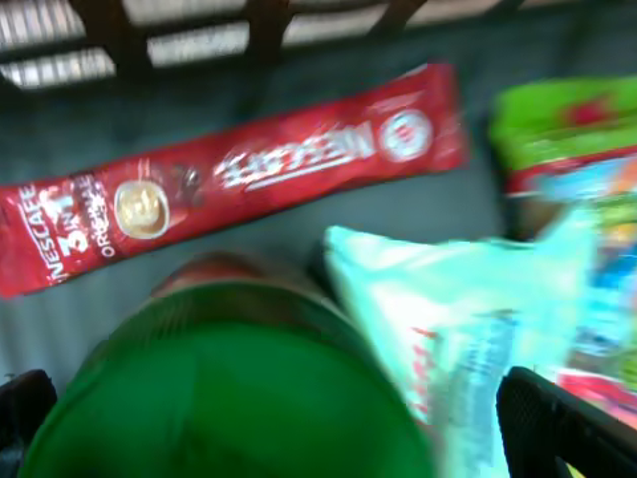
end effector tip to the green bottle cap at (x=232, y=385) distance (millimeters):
39
